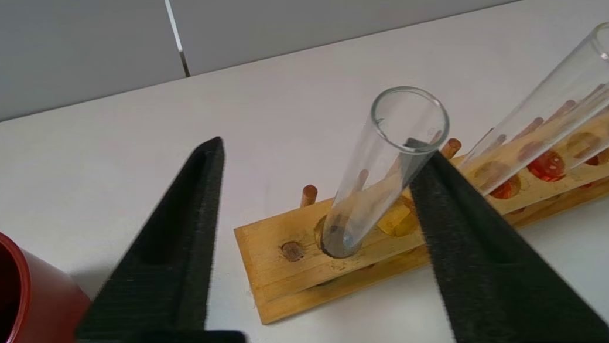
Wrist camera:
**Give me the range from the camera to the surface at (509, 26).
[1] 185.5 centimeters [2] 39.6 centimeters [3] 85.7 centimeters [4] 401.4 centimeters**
[2] 39.6 centimeters

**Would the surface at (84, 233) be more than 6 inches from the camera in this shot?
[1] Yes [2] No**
[1] Yes

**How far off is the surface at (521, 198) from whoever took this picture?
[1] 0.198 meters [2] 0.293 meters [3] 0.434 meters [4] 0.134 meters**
[1] 0.198 meters

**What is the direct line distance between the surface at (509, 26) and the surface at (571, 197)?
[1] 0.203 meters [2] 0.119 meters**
[1] 0.203 meters

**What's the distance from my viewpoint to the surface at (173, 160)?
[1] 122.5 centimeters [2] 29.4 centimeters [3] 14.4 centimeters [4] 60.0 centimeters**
[2] 29.4 centimeters

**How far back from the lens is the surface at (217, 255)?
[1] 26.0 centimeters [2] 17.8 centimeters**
[1] 26.0 centimeters

